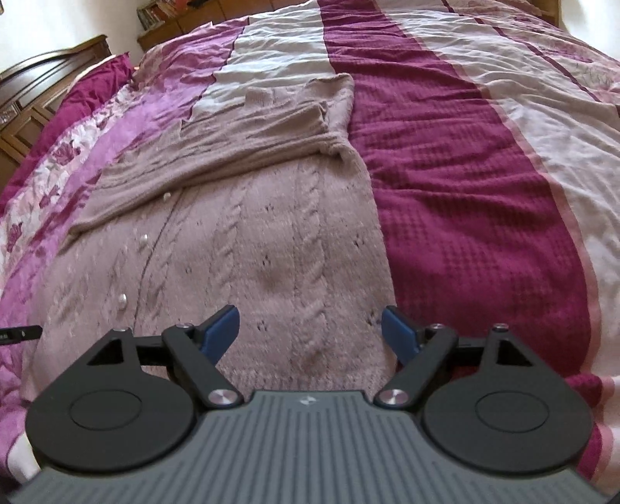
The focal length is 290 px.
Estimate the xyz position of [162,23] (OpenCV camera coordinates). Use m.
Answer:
(-1.267, -1.889, 1.728)

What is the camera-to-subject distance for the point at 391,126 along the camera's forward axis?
0.277 metres

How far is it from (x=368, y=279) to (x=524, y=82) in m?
0.349

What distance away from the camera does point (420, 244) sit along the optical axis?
18.2 centimetres

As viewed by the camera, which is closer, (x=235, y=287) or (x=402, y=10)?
(x=235, y=287)

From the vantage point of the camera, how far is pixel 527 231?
0.163m

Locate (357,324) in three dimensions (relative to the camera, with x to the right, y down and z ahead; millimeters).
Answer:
(28, 48, 163)

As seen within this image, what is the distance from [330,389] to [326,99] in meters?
0.324

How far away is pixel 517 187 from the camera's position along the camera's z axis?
0.595 ft

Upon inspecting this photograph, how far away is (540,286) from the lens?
0.454ft

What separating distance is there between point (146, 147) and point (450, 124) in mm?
494

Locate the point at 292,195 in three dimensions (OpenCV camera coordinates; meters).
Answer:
(-0.014, -0.038, 0.239)

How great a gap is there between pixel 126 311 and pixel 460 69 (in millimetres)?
490

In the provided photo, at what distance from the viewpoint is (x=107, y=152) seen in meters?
0.520

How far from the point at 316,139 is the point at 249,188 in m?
0.079

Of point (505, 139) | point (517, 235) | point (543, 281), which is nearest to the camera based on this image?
point (543, 281)

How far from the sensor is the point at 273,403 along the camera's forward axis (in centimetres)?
5.4

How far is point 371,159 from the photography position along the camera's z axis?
254 millimetres

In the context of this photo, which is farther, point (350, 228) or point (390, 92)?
point (390, 92)

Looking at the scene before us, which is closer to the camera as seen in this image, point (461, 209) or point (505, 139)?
point (461, 209)

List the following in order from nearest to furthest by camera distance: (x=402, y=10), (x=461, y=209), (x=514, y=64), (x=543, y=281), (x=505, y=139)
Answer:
(x=543, y=281) < (x=461, y=209) < (x=505, y=139) < (x=514, y=64) < (x=402, y=10)

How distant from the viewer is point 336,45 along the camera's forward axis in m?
0.523

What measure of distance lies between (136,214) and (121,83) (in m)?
1.200
